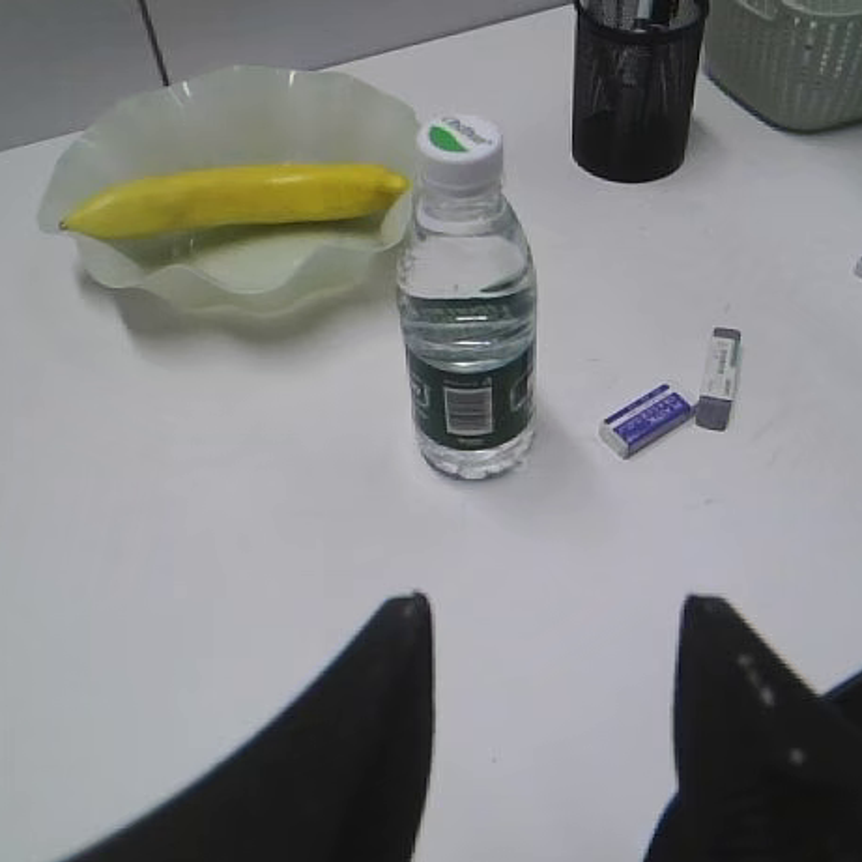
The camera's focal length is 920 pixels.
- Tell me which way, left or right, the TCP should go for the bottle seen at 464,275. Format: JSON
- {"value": "left"}
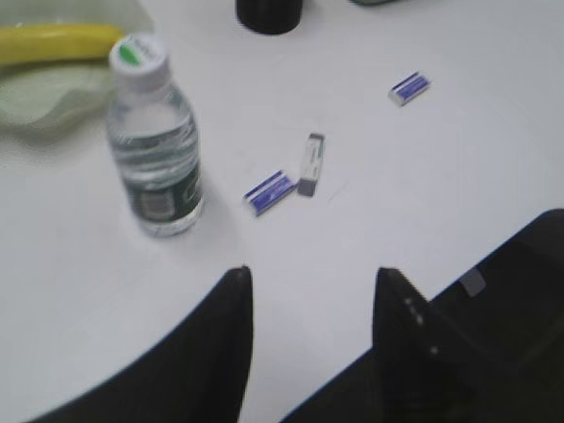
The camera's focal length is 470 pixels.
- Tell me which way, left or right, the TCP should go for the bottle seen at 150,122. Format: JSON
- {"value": "left"}
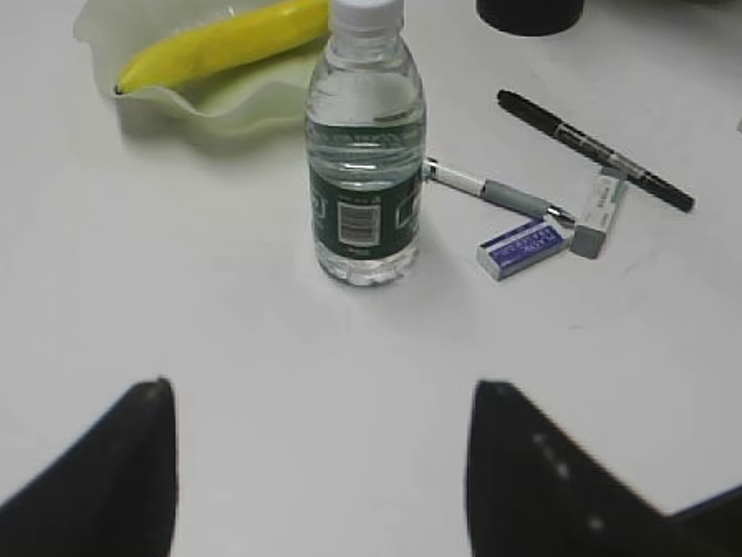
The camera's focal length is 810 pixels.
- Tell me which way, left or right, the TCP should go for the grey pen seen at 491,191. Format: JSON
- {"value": "right"}
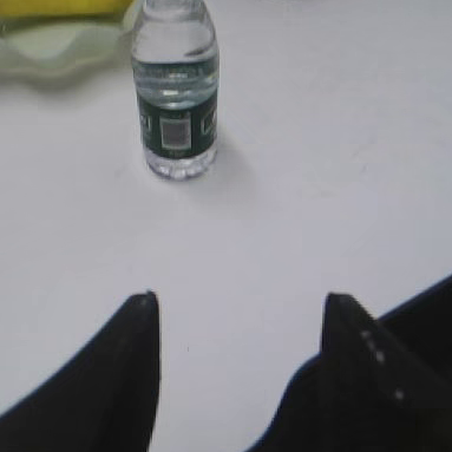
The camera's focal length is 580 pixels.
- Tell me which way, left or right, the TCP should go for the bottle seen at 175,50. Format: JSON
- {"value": "left"}
